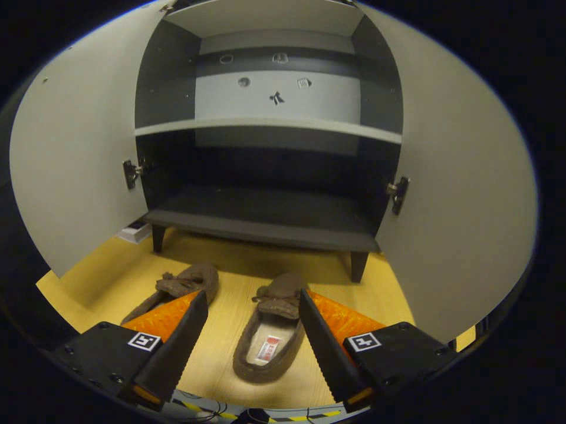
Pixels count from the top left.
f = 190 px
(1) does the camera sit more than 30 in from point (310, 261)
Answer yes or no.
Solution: no
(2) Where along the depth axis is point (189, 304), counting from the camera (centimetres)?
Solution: From where the picture was taken, point (189, 304) is about 10.5 cm away.
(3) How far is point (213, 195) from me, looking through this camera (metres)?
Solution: Point (213, 195) sits 0.436 m from the camera.
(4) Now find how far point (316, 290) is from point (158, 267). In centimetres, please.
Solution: The distance separating point (158, 267) and point (316, 290) is roughly 33.7 cm.
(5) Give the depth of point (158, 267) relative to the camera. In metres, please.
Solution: The camera is separated from point (158, 267) by 0.330 m.
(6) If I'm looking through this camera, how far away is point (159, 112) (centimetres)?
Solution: Point (159, 112) appears at a camera distance of 32.7 cm.
